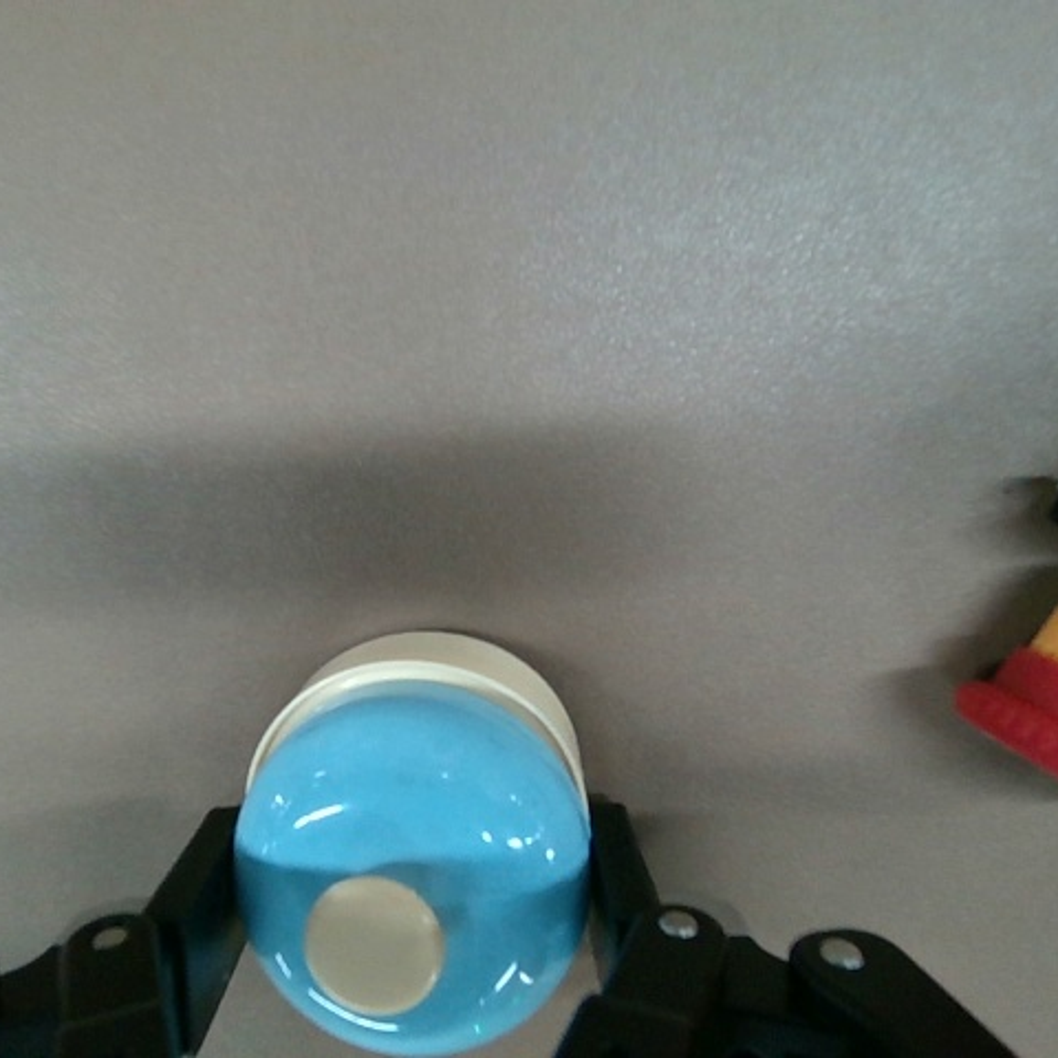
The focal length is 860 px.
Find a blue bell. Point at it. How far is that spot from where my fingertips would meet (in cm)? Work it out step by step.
Where the fingertips would meet: at (416, 843), depth ≈ 16.4 cm
Blue bell: at (413, 880), depth ≈ 12.2 cm
Forward = object depth − fingertip depth = 12.2 − 16.4 = -4.2 cm
Right of the fingertips ≈ 0.2 cm
Down from the fingertips ≈ -1.0 cm
Straight-line distance = √(forward² + right² + down²) = √((-4.2)² + 0.2² + (-1.0)²) = 4.3 cm
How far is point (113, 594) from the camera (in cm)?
15.9
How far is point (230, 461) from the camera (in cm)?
15.2
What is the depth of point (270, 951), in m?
0.130
